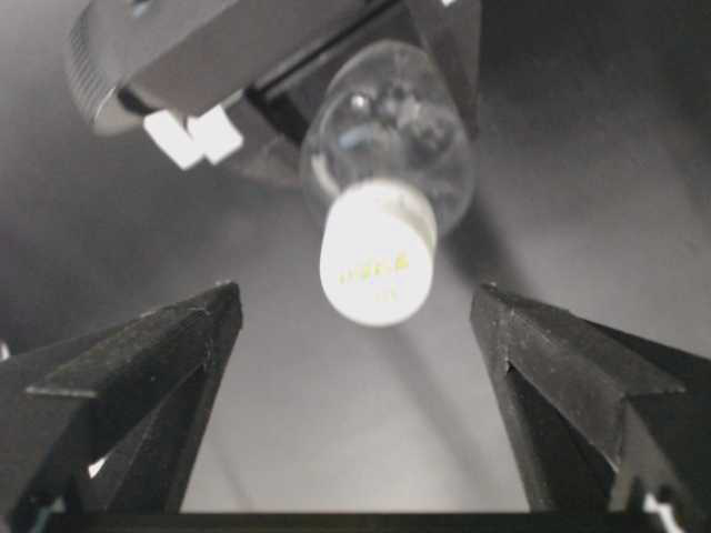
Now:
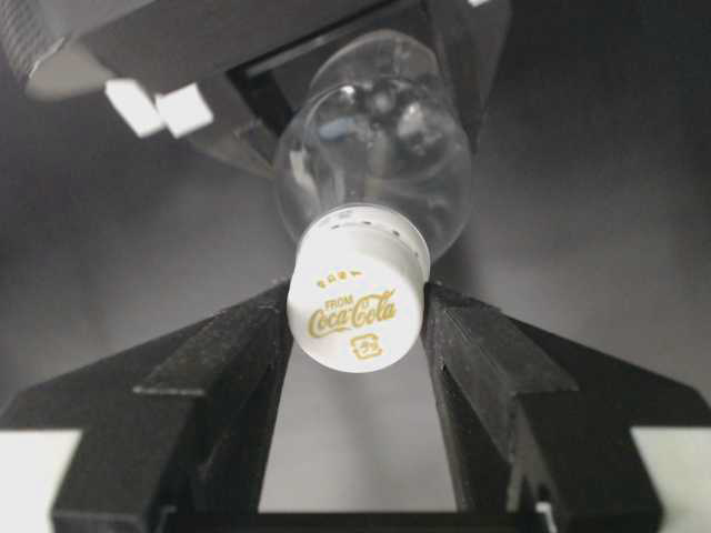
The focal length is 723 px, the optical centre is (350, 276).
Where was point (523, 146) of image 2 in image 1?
[526, 122]
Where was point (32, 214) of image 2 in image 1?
[105, 263]
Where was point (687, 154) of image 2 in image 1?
[679, 101]
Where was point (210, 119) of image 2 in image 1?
[240, 143]
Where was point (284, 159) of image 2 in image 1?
[308, 166]
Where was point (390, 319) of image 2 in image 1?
[404, 268]
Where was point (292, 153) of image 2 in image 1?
[314, 159]
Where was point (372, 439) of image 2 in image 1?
[440, 418]
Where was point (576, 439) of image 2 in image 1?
on the gripper
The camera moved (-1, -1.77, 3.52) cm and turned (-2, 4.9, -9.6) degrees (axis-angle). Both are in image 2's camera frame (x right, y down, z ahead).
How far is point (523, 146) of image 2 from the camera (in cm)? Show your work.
Same point in image 1: (526, 122)
Lens distortion: small
Without the rotation = (526, 122) rotated by (2, -4.9, 9.6) degrees = (488, 125)
Disparity in x = 488 - 523 = -35 px
Pixels from centre = 488 - 350 = 138 px
Depth = (focal length * move right - pixels from centre * move ahead) / disparity = (723 * (-1) - 138 * 3.52) / (-35) = (-723 - 485.76) / (-35) = -1208.76 / (-35) = 34.5 cm
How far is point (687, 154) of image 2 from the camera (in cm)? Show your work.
Same point in image 1: (679, 101)
Lens distortion: small
Without the rotation = (679, 101) rotated by (2, -4.9, 9.6) degrees = (635, 132)
Disparity in x = 635 - 687 = -52 px
Pixels from centre = 635 - 350 = 285 px
Depth = (focal length * move right - pixels from centre * move ahead) / disparity = (723 * (-1) - 285 * 3.52) / (-52) = (-723 - 1003.2) / (-52) = -1726.2 / (-52) = 33.2 cm
